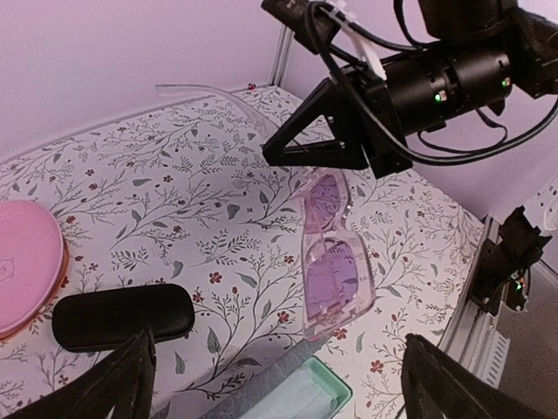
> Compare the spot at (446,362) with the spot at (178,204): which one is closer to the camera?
the spot at (446,362)
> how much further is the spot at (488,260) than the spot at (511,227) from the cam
around 6.0 cm
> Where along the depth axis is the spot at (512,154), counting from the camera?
around 52.4 cm
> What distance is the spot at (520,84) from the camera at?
around 16.0 cm
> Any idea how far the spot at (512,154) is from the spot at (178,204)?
around 70.0 cm
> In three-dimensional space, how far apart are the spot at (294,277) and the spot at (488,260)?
around 37.3 cm
